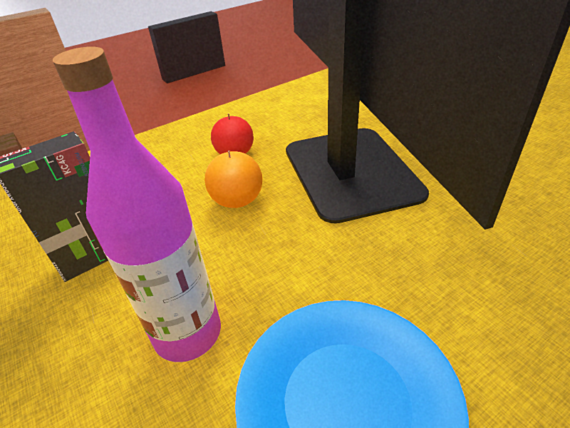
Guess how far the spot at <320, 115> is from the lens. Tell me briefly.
Depth: 0.801 meters.
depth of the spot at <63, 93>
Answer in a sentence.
The depth is 2.254 meters.
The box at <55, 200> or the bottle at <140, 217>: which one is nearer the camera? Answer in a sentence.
The bottle is closest.
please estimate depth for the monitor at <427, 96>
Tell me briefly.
Somewhere near 0.386 meters.
